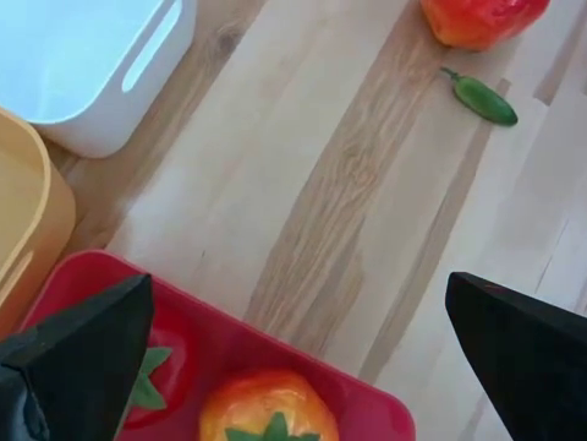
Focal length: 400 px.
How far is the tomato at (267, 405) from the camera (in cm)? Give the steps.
Real size ≈ 5.9 cm
Endpoints: (206, 405), (325, 405)
Size in the image = 325 − 206 = 119 px
Distance = focal length × real size / size in the image = 400 × 5.9 / 119 = 19.8 cm
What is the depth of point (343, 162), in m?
0.272
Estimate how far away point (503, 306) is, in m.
0.084
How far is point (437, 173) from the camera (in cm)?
28.0
